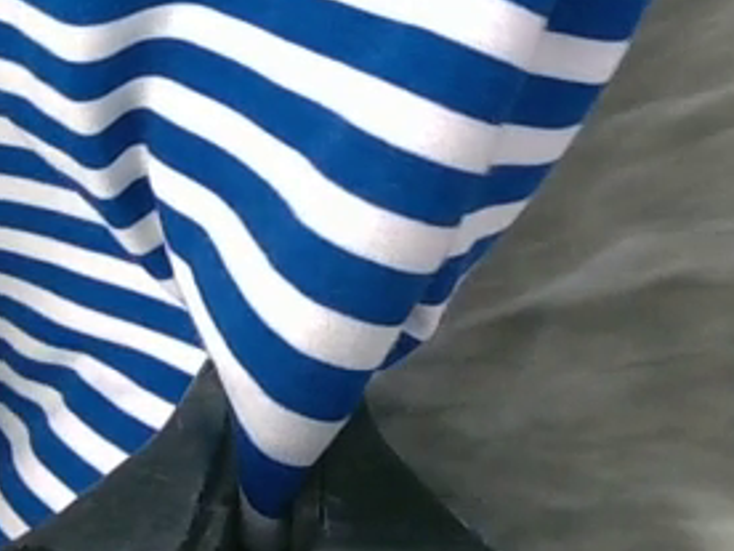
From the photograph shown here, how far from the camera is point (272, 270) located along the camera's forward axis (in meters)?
0.112

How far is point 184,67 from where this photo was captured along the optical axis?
0.124 metres

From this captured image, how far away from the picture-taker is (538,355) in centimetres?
14.9

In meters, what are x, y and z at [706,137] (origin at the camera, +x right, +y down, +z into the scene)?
(0.041, -0.017, 0.127)

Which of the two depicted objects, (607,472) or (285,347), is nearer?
(285,347)

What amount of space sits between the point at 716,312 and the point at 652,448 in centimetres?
2.3

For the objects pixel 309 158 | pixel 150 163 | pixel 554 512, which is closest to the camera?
pixel 309 158

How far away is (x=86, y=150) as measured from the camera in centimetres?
13.6

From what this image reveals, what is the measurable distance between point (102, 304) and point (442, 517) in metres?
0.093

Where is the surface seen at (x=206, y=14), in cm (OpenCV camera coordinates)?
(-1.9, -3.0, 12.1)

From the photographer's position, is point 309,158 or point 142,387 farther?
point 142,387

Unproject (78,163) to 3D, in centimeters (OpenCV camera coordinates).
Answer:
(-3.9, -1.5, 13.9)

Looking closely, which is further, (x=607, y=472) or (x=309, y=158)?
(x=607, y=472)

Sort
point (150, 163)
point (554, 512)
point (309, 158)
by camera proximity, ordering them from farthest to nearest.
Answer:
1. point (554, 512)
2. point (150, 163)
3. point (309, 158)

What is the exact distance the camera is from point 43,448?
183mm

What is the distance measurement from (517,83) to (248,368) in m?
0.041

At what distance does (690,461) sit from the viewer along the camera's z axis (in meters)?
0.145

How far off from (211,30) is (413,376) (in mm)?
64

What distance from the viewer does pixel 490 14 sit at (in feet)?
0.330

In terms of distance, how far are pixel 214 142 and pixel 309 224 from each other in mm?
20

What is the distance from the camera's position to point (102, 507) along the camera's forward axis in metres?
0.087

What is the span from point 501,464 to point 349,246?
66 millimetres

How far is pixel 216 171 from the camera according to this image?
0.121 m
